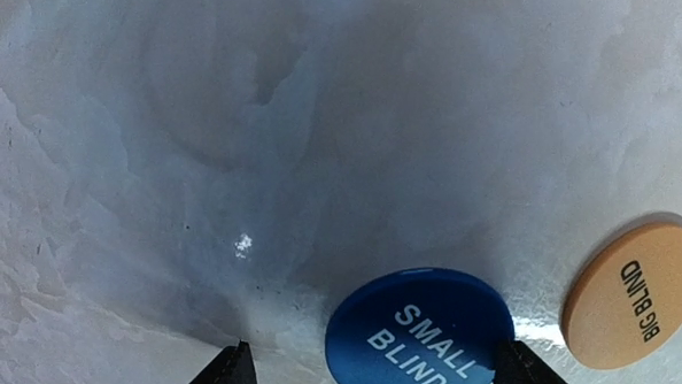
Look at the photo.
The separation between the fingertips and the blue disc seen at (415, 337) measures 0.5 inches.
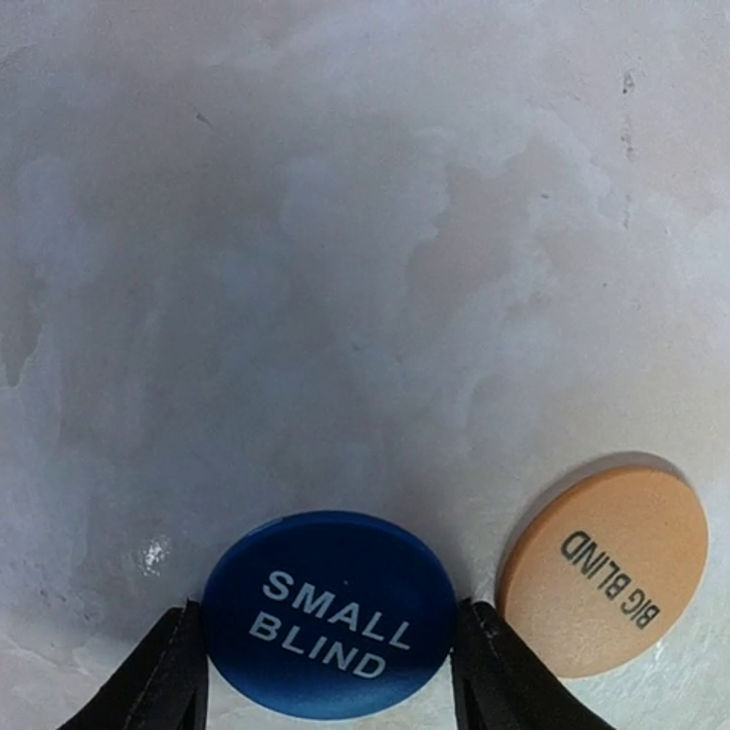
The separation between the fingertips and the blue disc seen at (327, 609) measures 0.3 inches.
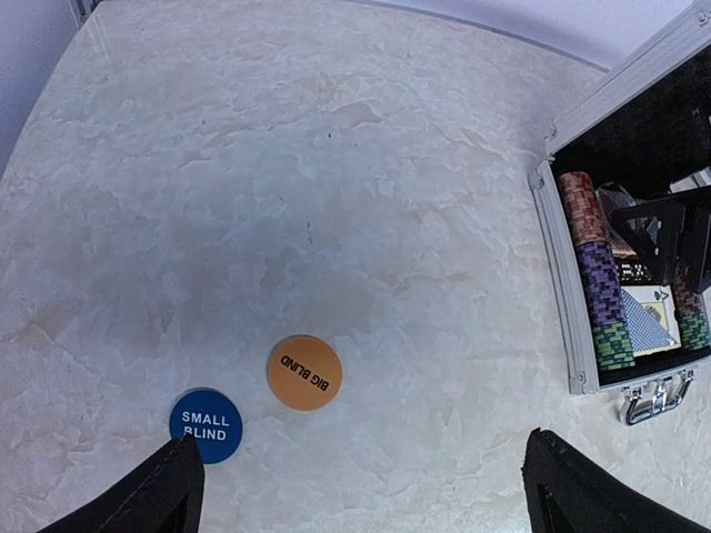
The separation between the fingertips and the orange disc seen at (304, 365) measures 6.3 inches.
